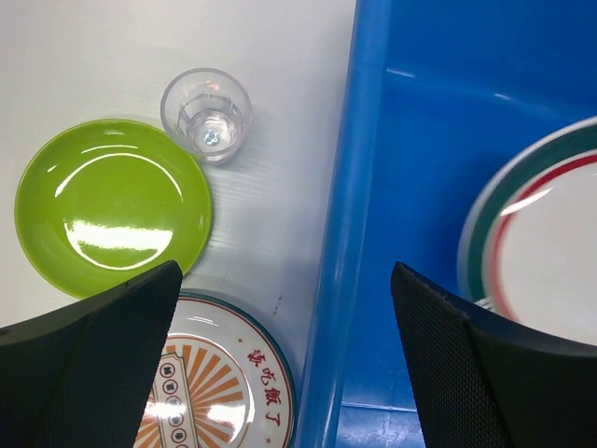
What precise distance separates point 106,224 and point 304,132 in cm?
19.2

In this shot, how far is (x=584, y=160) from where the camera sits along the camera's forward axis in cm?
24.2

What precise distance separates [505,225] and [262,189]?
0.197 m

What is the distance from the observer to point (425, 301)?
4.16 inches

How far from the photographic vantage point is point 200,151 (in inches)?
11.86

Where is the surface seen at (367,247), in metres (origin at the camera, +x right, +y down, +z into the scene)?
(0.065, 0.019, 0.344)

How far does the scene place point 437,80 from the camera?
358 mm

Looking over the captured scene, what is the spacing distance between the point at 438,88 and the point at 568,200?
171 mm

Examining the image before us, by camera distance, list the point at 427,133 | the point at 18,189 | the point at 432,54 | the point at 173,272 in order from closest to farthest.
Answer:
the point at 173,272 → the point at 18,189 → the point at 432,54 → the point at 427,133

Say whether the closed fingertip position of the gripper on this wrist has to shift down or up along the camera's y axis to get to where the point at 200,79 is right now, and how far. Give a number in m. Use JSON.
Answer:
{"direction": "up", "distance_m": 0.124}

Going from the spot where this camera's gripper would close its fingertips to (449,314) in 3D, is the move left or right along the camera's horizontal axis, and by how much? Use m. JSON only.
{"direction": "right", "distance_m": 0.044}

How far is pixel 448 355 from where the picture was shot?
9.1cm

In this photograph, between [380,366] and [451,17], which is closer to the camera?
[451,17]

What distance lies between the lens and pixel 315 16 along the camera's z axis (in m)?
0.348

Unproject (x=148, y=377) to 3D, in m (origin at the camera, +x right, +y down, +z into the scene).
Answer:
(-0.048, 0.048, 0.117)

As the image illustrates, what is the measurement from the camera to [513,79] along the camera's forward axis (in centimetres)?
34.9

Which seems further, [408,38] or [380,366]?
[380,366]

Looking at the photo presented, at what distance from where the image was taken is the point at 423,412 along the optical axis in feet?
0.352

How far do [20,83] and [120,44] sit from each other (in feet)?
0.288

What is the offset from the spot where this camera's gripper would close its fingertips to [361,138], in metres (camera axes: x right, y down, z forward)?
(0.040, -0.065, 0.049)

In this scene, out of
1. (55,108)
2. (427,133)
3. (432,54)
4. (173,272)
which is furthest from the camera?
(427,133)

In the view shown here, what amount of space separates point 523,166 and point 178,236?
0.270 meters

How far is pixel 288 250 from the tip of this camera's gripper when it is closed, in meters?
0.186

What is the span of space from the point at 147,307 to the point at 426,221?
0.974 ft

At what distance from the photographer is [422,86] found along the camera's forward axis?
35.9 cm

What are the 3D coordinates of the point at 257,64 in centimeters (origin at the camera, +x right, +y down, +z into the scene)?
(-3.8, -15.0, 33.7)
